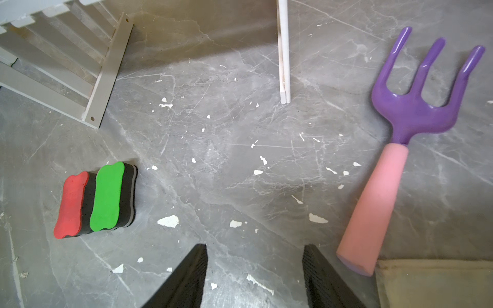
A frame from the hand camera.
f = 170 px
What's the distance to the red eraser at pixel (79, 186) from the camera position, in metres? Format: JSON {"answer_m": 0.21}
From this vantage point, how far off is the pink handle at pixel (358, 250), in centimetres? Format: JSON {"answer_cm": 13}
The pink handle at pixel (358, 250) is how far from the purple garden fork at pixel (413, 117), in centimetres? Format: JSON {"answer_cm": 12}
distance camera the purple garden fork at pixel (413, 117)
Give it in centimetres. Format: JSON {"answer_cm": 16}
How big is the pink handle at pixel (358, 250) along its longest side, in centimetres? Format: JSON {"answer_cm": 10}
